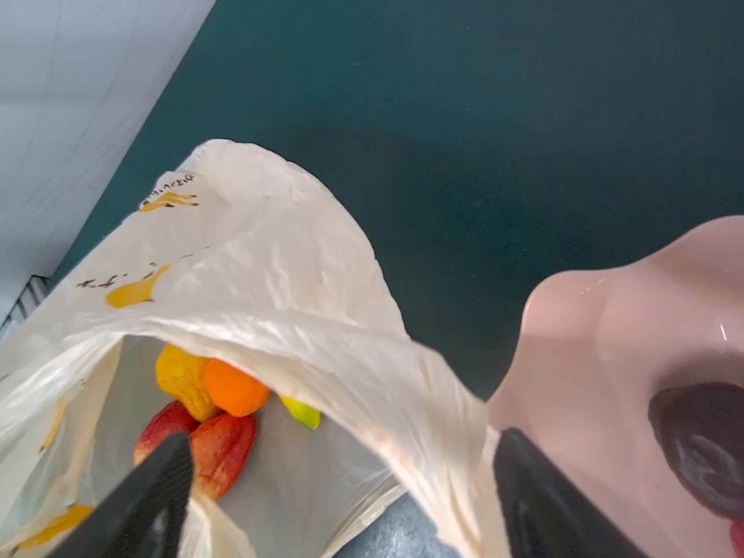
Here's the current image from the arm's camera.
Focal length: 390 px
In the camera's view, which way, left or right, should the red strawberry at (x=170, y=415) be pushed to move it away from the gripper?
A) left
B) right
Answer:
A) left
If this photo were printed across a two-page spread, which page would the pink dish at (x=735, y=307) be on, left or right?
A) left
B) right
Answer:
B) right
